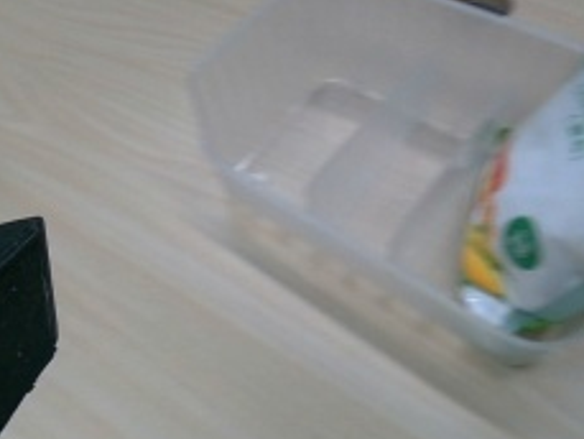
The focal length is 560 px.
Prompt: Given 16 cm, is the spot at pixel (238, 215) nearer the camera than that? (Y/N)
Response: N

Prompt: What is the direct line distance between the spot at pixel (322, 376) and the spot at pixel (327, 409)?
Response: 1.7 cm

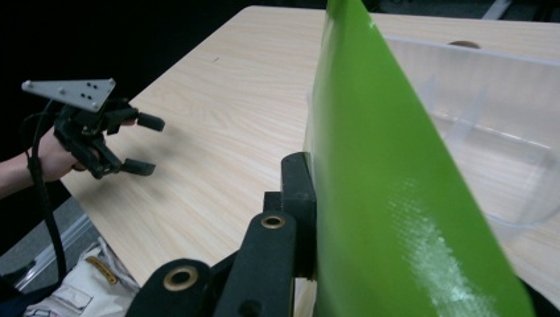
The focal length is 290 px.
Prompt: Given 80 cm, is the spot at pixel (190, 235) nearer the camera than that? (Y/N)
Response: Y

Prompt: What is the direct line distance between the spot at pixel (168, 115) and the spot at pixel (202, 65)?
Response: 15.5 cm

